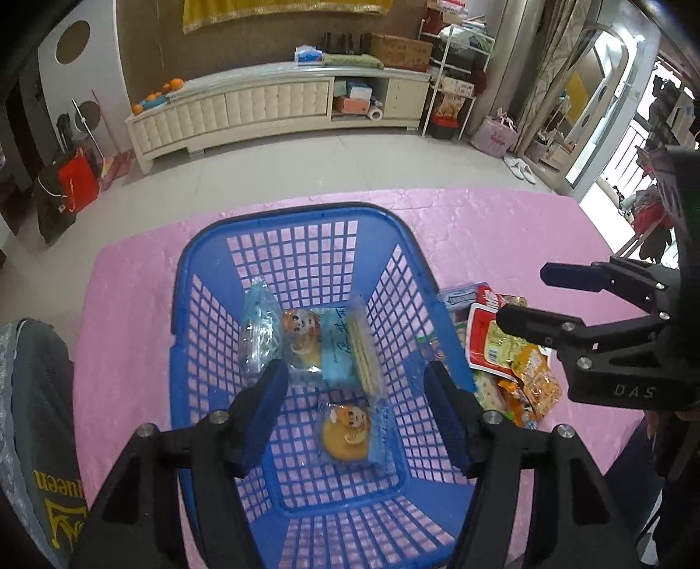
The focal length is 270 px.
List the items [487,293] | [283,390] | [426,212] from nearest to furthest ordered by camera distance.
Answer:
[283,390], [487,293], [426,212]

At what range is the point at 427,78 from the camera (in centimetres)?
112.0

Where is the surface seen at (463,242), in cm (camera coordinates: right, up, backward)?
(16.9, 7.9, -38.4)

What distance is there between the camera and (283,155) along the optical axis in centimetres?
116.6

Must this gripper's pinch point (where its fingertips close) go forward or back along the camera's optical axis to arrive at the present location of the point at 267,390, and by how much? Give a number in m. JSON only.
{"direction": "back", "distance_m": 0.037}

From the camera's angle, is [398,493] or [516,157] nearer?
[398,493]

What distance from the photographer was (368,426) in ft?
0.701

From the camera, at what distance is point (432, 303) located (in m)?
0.177

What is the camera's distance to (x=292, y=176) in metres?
1.082

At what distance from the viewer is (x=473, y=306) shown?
0.304 meters

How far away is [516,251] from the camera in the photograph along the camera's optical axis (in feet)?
1.289

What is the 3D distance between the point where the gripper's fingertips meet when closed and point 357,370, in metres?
0.106

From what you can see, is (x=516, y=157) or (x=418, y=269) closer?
(x=418, y=269)

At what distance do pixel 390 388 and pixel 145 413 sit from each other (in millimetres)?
270

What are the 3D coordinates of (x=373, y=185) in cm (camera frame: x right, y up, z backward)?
(8.5, 47.2, -110.8)

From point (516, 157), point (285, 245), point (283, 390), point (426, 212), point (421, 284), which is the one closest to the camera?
point (283, 390)

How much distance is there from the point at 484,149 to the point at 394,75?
0.782m

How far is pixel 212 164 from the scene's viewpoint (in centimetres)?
109.9

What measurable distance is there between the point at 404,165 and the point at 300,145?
54.3 cm

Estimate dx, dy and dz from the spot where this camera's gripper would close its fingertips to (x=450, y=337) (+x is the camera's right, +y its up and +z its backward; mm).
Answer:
(63, 7, -34)

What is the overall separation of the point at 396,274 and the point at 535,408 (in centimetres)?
23.7

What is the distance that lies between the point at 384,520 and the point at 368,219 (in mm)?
263

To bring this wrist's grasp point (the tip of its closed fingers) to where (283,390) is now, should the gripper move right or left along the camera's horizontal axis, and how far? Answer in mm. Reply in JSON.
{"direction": "left", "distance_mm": 30}

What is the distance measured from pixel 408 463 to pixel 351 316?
0.154 meters

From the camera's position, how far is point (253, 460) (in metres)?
0.069

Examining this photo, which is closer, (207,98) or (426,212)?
(426,212)

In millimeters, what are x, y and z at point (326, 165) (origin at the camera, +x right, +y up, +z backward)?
(-130, 599, -1148)
